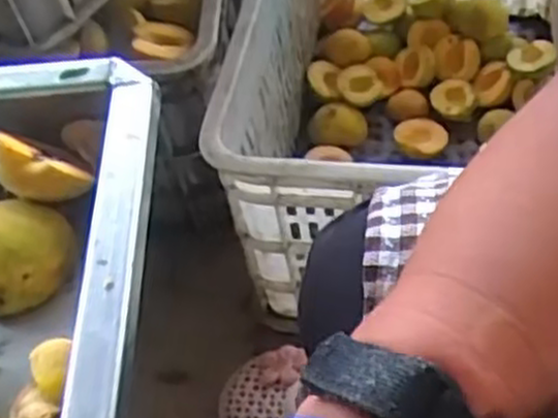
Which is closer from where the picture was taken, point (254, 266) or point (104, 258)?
point (104, 258)

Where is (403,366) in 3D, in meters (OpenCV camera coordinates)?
(0.038, 0.047, 0.245)

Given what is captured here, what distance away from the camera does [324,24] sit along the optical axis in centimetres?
115.1

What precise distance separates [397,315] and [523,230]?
5.5cm

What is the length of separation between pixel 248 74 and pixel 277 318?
0.275 metres

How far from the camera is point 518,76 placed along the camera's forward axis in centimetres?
100.7

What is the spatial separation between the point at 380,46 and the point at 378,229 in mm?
813

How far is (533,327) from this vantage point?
267mm

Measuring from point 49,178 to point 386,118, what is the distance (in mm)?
651

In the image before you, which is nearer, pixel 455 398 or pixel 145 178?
pixel 455 398

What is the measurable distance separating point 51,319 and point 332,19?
2.595 feet

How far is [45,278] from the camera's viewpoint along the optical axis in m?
0.437

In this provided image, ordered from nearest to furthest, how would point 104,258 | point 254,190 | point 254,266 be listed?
point 104,258 → point 254,190 → point 254,266

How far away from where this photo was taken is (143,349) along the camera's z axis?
2.827 ft

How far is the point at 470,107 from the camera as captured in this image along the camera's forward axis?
3.341 feet

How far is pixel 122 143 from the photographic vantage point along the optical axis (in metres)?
0.428

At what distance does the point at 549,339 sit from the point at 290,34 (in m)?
0.687

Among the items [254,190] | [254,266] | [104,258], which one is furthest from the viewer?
[254,266]

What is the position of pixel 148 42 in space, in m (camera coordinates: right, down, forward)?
(-0.118, -0.154, 0.765)

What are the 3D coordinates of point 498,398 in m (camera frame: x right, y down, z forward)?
(0.071, 0.062, 0.260)

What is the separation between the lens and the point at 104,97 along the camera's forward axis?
463 millimetres

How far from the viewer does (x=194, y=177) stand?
2.861ft
